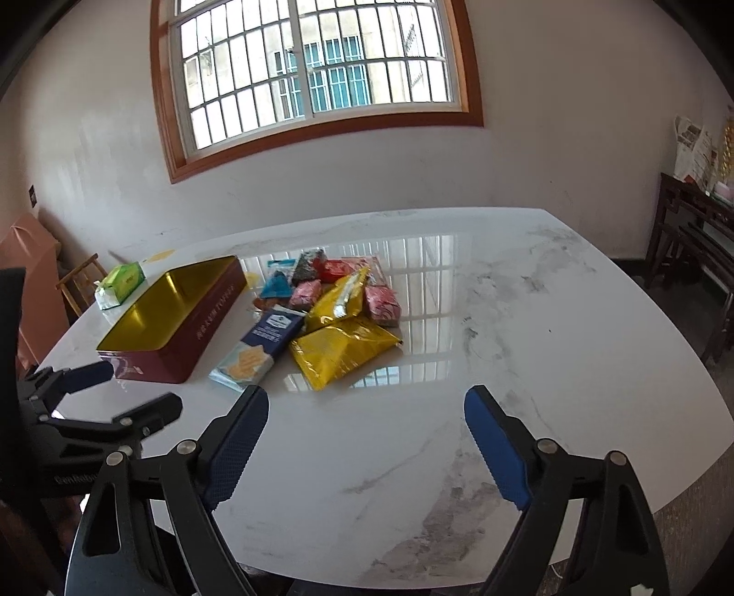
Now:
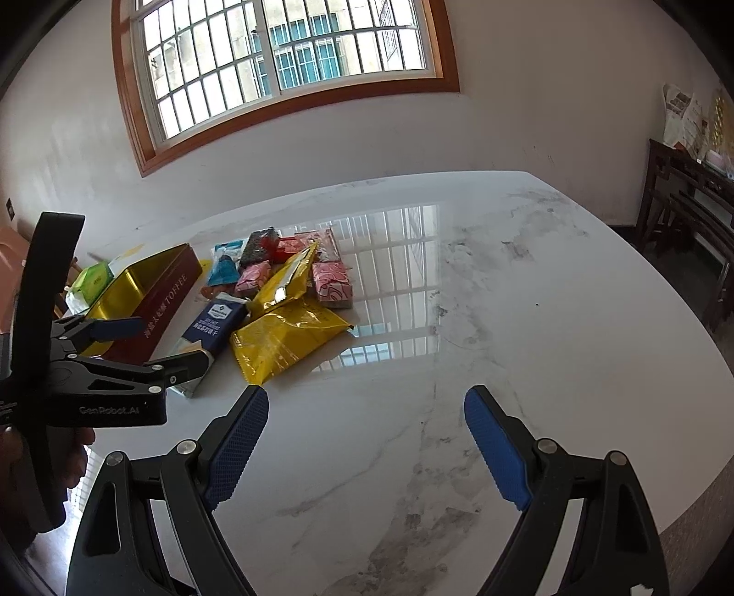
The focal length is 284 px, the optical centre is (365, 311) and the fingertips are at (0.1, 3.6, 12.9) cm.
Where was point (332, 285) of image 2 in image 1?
[385, 306]
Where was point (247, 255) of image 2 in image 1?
[298, 273]
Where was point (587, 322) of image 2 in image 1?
[592, 346]
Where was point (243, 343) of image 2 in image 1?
[304, 350]
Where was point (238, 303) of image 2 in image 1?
[297, 315]
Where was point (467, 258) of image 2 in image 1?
[492, 290]
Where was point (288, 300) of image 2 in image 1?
[348, 317]
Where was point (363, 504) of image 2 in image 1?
[416, 481]
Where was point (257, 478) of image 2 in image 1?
[322, 463]
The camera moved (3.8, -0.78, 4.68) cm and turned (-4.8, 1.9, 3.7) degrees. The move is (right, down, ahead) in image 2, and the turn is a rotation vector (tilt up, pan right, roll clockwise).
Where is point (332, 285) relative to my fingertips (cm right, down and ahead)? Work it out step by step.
Same point in image 1: (385, 306)
Lens distortion: small
Corrected for the turn = (385, 306) rotated by (4.8, -1.9, -3.7) degrees = (374, 281)
Disparity in x = 374 - 332 = 42 px
Pixels from centre = 374 - 365 = 9 px
Depth = (focal length * move right - pixels from centre * move ahead) / disparity = (284 * 3.8 - 9 * 4.68) / 42 = (1079.2 - 42.12) / 42 = 1037.08 / 42 = 24.7 cm
Right of the camera = (x - centre x) * depth / focal length = (332 - 365) * 24.7 / 284 = -2.9 cm
Down from the camera = (y - centre y) * depth / focal length = (285 - 311) * 24.7 / 284 = -2.3 cm
Offset = (right, down, depth) - fingertips = (-2.9, -2.3, 24.7) - (0.1, 3.6, 12.9) = (-3.0, -5.9, 11.8) cm
Between the fingers? no
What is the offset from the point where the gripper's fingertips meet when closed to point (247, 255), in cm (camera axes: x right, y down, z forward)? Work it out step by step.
Same point in image 1: (298, 273)
Lens distortion: too large to triangulate
Depth: about 32.5 cm
Right of the camera: about -14.7 cm
Down from the camera: about -6.9 cm
Offset = (right, down, depth) - fingertips = (-14.7, -6.9, 32.5) - (0.1, 3.6, 12.9) = (-14.8, -10.5, 19.6) cm
Between the fingers? no
